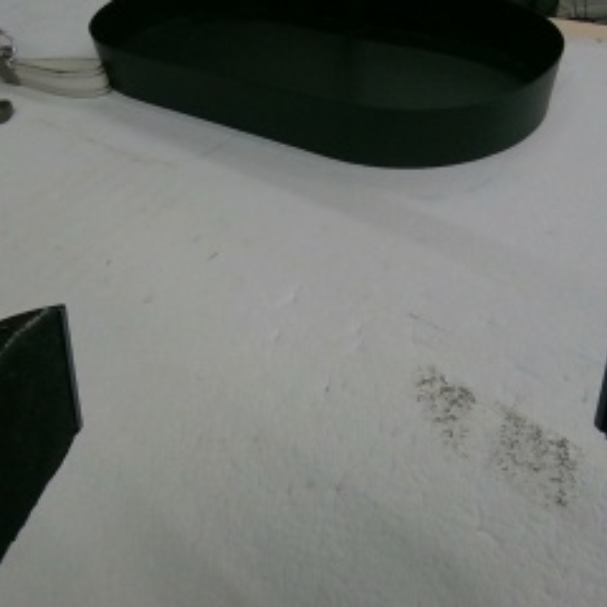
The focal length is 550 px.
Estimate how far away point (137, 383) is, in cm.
18.4
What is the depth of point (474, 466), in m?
0.153
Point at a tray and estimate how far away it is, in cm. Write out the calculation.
Location: (337, 77)
Edges: (110, 83), (552, 83)
Size in the image = 552 - 110 = 442 px
True size: about 24.8 cm
Distance from the camera = focal length * true size / size in the image = 550 * 24.8 / 442 = 30.9 cm
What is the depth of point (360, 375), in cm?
17.9
